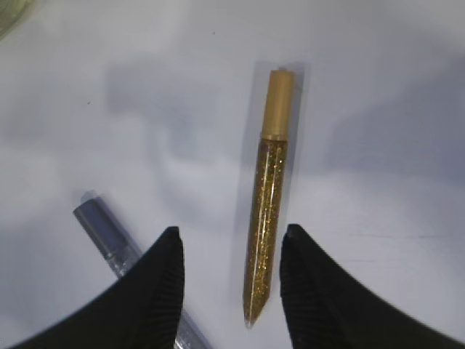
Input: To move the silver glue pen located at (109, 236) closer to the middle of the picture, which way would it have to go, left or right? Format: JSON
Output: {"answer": "right"}
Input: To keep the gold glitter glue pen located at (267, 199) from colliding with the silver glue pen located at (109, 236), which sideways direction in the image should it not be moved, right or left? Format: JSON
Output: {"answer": "left"}
